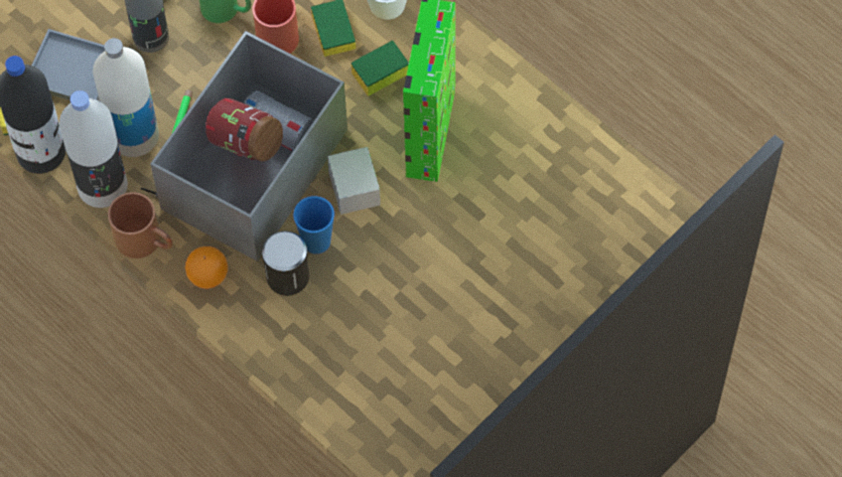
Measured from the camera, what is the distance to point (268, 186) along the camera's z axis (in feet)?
14.775

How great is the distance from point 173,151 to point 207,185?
0.434 ft

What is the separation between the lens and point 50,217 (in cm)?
540.8

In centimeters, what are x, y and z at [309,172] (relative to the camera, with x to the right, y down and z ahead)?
(-19.4, -11.5, 446.9)

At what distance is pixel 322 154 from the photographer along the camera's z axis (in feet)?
14.722

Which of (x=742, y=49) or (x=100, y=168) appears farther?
(x=742, y=49)

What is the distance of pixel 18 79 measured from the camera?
4277 mm

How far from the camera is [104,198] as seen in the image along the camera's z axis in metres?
4.462

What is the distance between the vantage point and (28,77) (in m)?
4.289

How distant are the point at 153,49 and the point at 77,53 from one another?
137mm

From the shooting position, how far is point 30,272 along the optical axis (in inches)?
210.70

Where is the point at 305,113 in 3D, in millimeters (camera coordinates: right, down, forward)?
(-205, -221, 4566)

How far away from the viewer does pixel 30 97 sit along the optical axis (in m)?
4.305

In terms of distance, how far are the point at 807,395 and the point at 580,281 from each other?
3.197ft

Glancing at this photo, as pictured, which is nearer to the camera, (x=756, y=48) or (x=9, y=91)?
(x=9, y=91)

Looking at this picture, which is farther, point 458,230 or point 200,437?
point 200,437

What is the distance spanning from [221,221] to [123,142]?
0.832 feet
